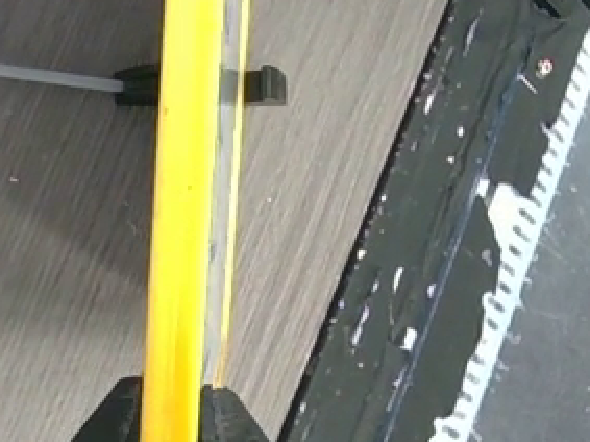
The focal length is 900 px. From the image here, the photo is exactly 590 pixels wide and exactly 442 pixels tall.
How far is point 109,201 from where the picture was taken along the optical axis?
35.9 centimetres

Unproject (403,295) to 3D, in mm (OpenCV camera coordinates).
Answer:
(55, 39, 475)

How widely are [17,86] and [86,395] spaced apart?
124 mm

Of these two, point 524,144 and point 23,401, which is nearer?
point 23,401

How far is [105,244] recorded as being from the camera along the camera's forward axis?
35.8 cm

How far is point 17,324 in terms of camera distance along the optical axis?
0.33 meters

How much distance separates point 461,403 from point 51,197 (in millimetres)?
274

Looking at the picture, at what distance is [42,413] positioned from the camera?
34.2cm

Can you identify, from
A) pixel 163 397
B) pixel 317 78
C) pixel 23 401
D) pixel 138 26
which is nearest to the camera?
pixel 163 397

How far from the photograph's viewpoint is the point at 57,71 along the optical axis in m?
0.34

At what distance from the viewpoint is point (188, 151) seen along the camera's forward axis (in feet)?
0.34

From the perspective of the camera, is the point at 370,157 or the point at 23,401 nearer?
the point at 23,401

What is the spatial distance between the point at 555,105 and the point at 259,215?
0.23 m

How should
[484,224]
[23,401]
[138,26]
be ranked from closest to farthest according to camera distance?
[23,401] < [138,26] < [484,224]

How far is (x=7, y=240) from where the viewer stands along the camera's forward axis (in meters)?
0.33

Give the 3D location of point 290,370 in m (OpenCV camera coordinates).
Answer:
(-0.003, 0.071, 0.427)

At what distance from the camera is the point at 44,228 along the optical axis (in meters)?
0.34

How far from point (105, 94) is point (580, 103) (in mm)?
324

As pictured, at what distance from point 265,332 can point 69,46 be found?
0.16 meters

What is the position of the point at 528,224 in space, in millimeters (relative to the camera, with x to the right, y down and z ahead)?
(133, 3, 540)

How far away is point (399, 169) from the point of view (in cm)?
46.9

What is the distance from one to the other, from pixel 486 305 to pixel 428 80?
0.13 meters

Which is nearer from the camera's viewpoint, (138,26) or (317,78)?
(138,26)
